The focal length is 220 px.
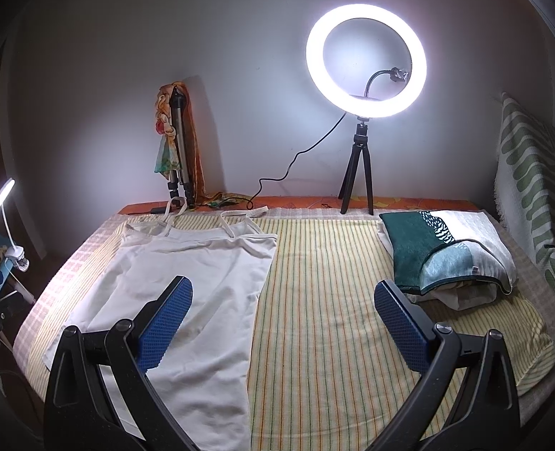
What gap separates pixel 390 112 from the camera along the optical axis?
0.386 metres

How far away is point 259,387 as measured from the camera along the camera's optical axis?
21.6 centimetres

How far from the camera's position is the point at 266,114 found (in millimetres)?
485

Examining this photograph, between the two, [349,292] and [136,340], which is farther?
[349,292]

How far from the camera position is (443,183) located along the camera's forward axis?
20.87 inches

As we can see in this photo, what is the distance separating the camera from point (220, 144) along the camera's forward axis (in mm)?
536

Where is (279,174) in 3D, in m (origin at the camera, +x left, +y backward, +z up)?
(-0.005, -0.570, 0.133)

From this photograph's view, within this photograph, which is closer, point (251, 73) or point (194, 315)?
point (194, 315)

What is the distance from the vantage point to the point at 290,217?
19.76 inches

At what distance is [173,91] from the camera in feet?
1.383

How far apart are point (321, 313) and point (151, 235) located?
423 mm

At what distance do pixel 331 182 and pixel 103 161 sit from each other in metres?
0.744

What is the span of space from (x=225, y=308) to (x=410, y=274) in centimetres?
27.1

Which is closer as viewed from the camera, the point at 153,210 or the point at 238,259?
the point at 238,259

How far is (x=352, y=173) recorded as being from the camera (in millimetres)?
480

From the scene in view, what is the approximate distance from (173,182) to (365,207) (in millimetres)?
498

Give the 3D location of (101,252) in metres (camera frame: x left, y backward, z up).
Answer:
(0.456, -0.445, -0.070)
